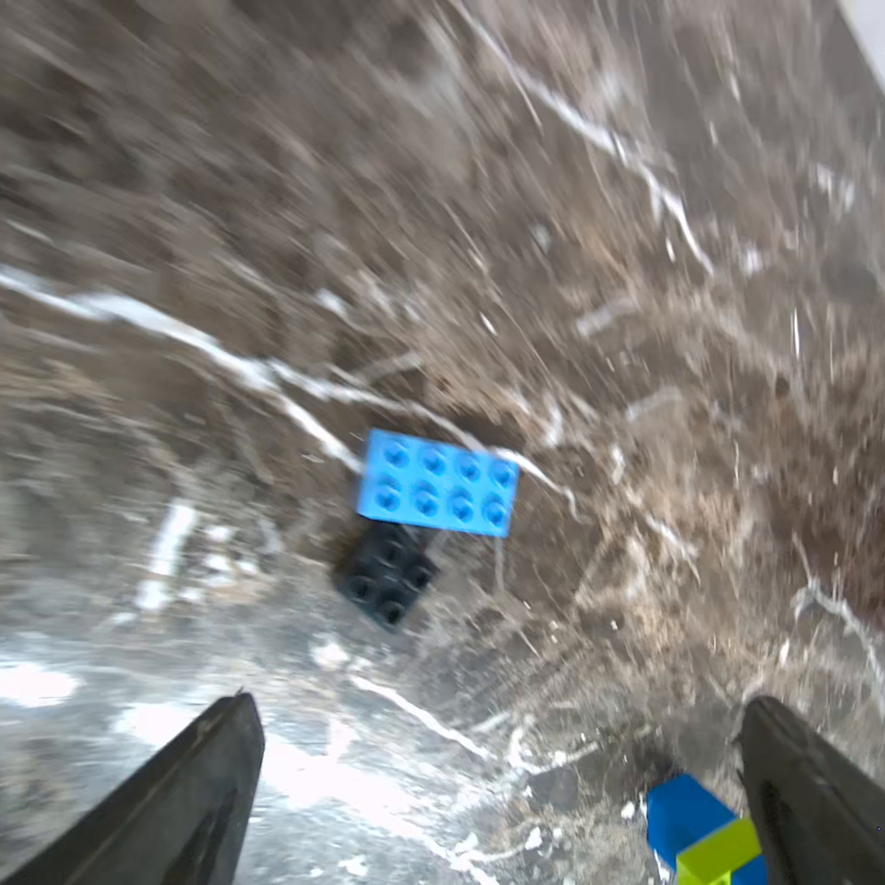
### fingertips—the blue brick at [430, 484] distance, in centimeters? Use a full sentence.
The straight-line distance between the gripper tips and the blue brick at [430, 484] is 11.5 cm.

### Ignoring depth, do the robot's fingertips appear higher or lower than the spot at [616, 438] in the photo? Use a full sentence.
In the photo, the robot's fingertips appear lower than the spot at [616, 438].

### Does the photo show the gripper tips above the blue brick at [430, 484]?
No.

